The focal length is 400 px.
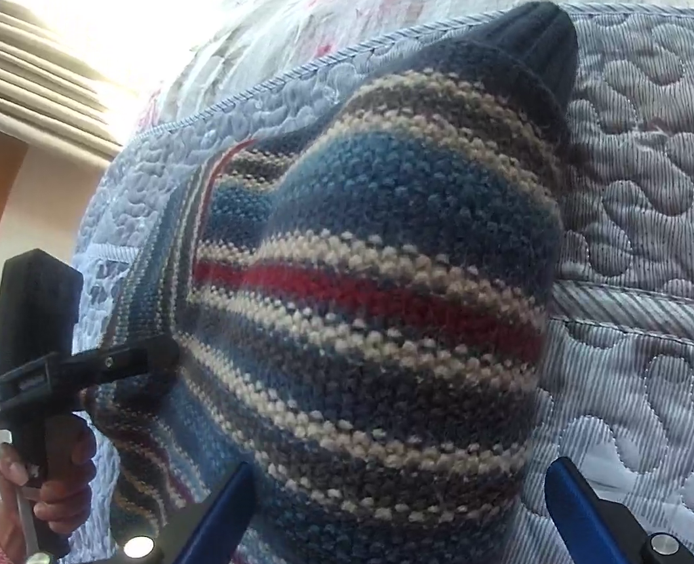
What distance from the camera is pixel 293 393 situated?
0.322 ft

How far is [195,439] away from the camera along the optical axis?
0.512 feet

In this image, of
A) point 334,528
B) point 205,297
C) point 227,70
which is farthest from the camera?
point 227,70

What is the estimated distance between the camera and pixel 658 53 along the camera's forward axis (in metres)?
0.118

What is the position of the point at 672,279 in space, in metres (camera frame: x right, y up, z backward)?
(0.115, 0.006, -0.110)

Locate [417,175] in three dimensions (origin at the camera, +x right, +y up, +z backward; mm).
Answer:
(16, 26, -94)

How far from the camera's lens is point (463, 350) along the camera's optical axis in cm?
8.9

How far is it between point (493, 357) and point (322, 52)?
0.269 m

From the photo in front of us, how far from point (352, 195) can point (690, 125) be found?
0.139m

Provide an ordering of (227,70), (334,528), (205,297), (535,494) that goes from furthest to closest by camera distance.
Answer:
(227,70)
(205,297)
(535,494)
(334,528)

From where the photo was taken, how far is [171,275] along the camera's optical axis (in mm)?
218

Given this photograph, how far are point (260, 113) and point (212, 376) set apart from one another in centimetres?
23.4

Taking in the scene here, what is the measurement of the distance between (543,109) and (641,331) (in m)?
0.084

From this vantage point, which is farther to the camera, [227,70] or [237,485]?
[227,70]

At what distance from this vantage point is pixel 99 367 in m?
0.185

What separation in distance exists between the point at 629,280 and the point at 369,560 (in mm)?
129

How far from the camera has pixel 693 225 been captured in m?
0.105

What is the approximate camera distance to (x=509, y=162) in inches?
3.83

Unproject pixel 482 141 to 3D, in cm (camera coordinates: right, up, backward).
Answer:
(3.4, 3.8, -9.6)

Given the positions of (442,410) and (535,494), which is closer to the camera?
(442,410)

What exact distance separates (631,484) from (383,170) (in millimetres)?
128

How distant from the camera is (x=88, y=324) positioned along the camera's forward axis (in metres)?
0.389

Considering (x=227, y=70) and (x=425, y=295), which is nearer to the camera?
(x=425, y=295)
